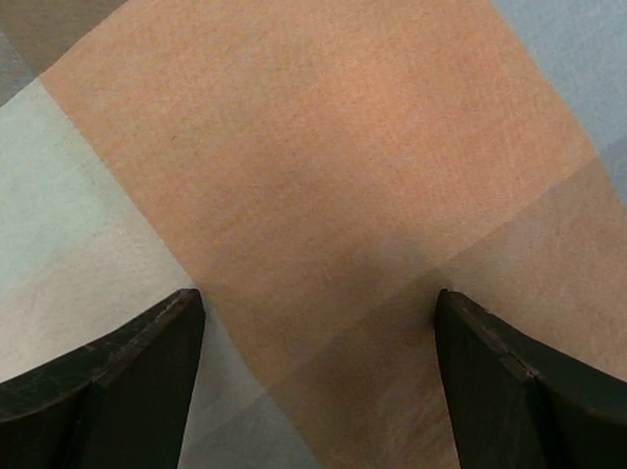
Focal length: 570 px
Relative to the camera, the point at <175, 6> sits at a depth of 140 mm.
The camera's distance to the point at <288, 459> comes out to 154 mm.
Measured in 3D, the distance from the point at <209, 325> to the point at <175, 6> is 82 mm.
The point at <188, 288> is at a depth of 149 mm.
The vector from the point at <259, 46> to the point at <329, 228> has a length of 49 mm.
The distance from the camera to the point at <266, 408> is 152 mm.
